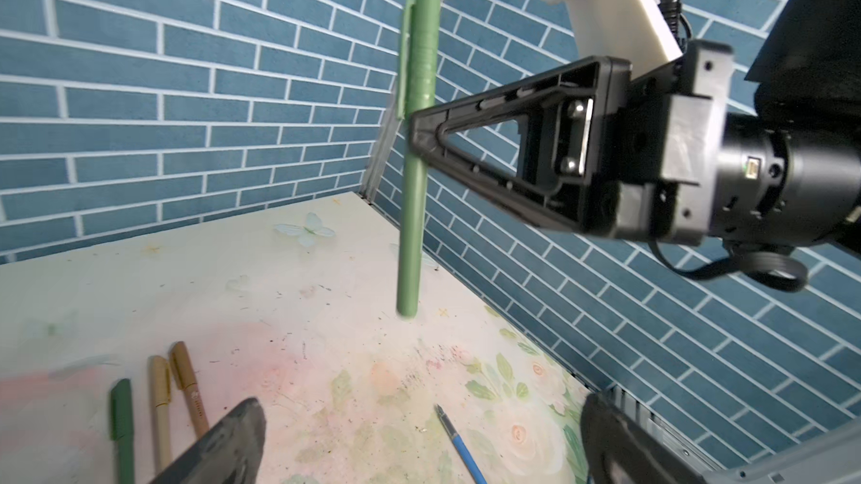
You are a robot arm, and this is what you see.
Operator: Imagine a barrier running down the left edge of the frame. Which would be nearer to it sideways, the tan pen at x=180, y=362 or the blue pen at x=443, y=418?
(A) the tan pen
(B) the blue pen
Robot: A
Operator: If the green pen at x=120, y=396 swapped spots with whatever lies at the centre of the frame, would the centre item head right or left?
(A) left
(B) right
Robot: A
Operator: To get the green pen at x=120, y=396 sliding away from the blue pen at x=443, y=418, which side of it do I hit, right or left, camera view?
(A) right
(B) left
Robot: A
